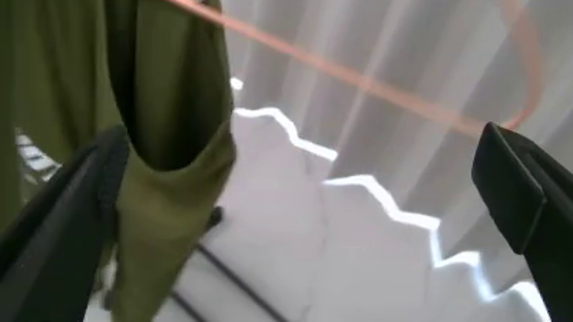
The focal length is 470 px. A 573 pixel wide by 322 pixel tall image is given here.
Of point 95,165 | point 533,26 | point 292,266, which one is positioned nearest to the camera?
point 95,165

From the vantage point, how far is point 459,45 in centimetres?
111.4

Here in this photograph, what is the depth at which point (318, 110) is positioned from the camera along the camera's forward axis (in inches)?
58.88

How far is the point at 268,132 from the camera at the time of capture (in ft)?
5.270

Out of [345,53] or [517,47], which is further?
[345,53]

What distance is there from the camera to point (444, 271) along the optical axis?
55.86 inches

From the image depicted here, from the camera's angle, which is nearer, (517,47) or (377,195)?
(517,47)

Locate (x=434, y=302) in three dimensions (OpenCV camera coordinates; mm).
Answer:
(419, 400, 1335)

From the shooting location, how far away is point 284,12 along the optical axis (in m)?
1.357

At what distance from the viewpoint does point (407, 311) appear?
129.7 centimetres

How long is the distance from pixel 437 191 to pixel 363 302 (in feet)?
1.284

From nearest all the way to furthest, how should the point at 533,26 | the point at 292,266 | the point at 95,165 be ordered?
1. the point at 95,165
2. the point at 533,26
3. the point at 292,266

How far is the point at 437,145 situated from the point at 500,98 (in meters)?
0.223

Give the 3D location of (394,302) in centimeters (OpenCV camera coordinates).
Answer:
(29.9, 39.1, 130.4)

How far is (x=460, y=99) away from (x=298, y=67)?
502mm

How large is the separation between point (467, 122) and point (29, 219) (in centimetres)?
120.2

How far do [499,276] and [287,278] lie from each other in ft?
2.089

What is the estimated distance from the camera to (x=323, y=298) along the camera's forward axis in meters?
1.257

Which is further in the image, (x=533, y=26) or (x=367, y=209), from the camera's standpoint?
(x=367, y=209)

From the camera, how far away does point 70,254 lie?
13.4 cm

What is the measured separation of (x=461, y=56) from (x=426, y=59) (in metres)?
0.090

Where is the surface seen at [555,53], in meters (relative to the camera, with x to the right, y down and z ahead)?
(0.570, -0.229, 0.997)

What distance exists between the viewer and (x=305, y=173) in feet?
5.001
